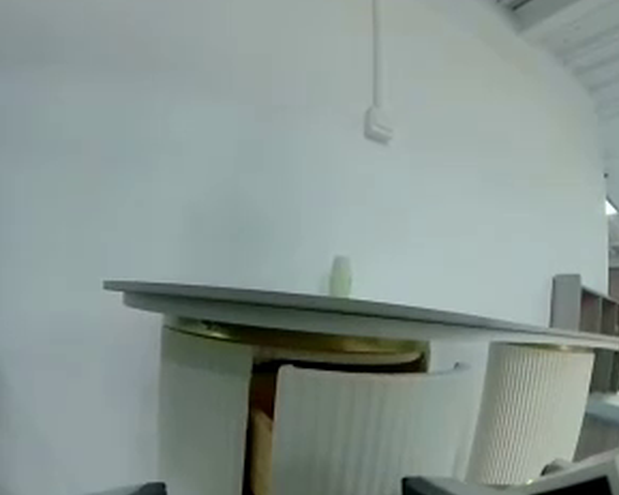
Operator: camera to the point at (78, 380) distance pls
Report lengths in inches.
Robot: ~22.8 in
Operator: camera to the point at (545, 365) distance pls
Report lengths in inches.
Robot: ~24.4 in
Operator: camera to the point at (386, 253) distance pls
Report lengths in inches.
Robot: ~38.3 in
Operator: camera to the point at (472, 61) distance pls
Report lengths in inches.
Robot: ~52.2 in
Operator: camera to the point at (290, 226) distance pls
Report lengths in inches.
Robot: ~33.5 in
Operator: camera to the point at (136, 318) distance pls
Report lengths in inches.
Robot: ~25.9 in
